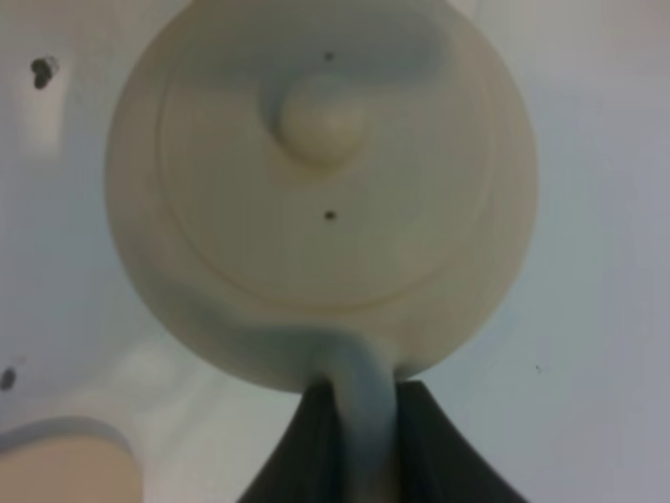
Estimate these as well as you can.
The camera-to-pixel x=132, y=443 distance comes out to 252mm.
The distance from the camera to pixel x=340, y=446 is 103mm.
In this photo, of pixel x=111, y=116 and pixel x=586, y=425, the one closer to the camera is pixel x=111, y=116.
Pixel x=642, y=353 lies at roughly 332mm from the camera.
